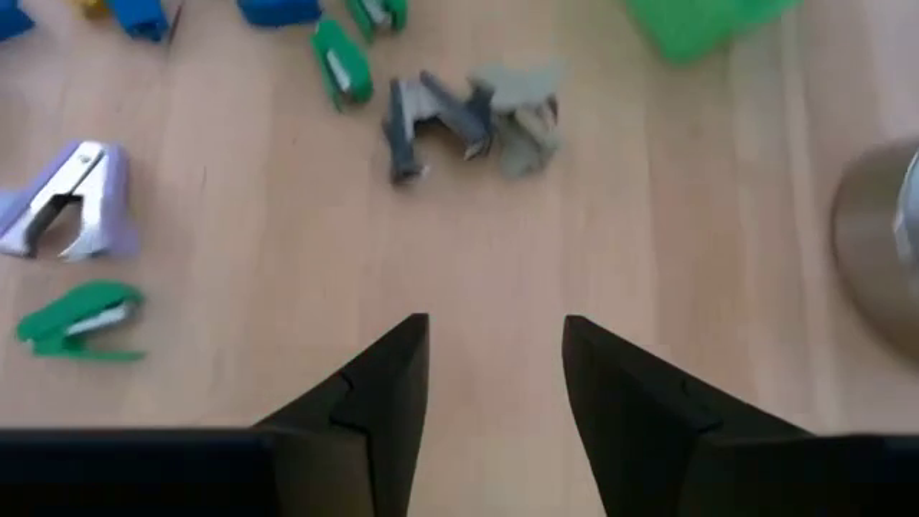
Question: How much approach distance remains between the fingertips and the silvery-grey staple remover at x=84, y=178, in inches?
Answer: The forward offset of the silvery-grey staple remover at x=84, y=178 from the gripper's fingertips along the gripper's axis is 3.7 in.

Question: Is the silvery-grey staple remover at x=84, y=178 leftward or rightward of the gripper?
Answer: The silvery-grey staple remover at x=84, y=178 lies to the gripper's left.

